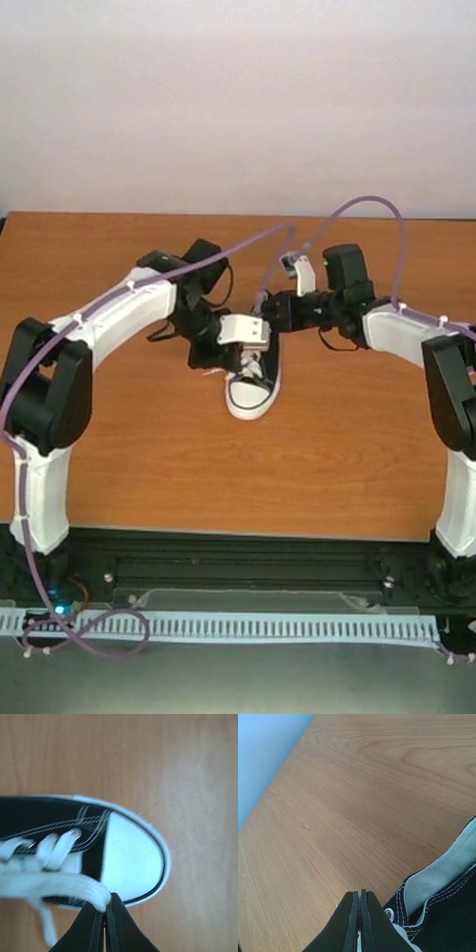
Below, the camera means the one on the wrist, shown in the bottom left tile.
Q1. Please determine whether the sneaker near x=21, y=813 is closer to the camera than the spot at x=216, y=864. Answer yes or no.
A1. Yes.

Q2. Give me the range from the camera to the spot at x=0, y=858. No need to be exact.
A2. 124mm.

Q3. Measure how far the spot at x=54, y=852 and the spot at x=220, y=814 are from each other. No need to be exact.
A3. 169mm.

